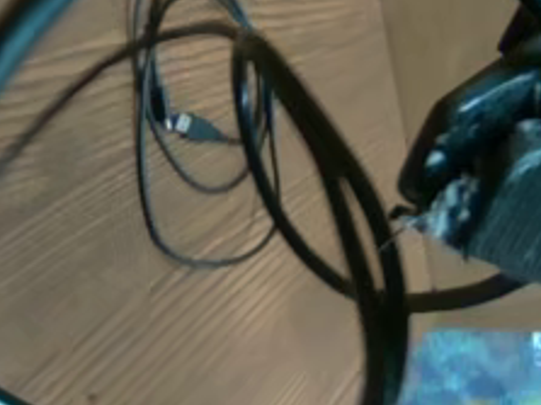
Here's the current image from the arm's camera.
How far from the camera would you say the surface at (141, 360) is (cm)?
The depth is 51.8 cm.
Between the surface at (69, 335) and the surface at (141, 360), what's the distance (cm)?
Looks like 7.1 cm.
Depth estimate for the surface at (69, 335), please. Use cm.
I'd estimate 46.1 cm.
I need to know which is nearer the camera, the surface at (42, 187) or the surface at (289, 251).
The surface at (42, 187) is closest.
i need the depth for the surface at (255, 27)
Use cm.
Its depth is about 66.9 cm.
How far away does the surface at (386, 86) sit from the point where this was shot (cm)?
Roughly 89.8 cm.
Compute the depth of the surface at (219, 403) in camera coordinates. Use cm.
Its depth is about 59.0 cm.
